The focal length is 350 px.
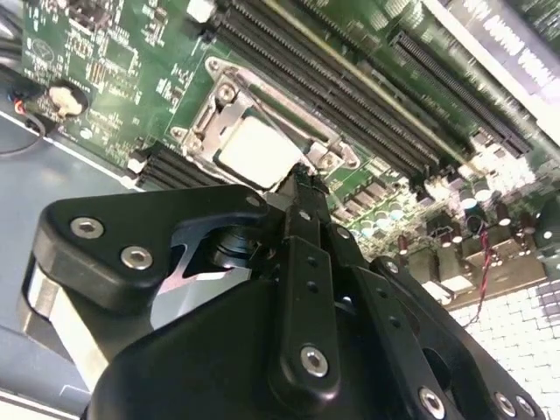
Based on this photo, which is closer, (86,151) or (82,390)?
(82,390)

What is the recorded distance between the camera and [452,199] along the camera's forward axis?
0.210 m

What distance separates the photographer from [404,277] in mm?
114

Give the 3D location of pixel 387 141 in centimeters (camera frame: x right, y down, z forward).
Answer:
(5.9, -3.6, 18.7)

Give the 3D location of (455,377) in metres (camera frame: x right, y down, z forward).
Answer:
(0.044, 0.042, 0.085)

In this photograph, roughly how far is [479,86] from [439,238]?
0.357 ft

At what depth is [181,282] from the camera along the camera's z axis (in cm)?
9.5

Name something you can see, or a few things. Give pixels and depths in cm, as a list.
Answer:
- cpu (255, 151): 20.5 cm

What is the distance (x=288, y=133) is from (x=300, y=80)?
0.100 feet

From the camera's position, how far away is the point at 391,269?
0.378 ft

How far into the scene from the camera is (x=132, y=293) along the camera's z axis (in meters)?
0.067

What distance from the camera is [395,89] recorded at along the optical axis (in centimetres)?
15.8

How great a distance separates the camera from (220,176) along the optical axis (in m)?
0.234

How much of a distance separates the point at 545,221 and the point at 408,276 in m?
0.140

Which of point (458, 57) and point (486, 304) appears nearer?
point (458, 57)

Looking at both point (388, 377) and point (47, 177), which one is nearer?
point (388, 377)

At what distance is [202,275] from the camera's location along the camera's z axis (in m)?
0.101

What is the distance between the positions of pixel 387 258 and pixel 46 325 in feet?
0.329
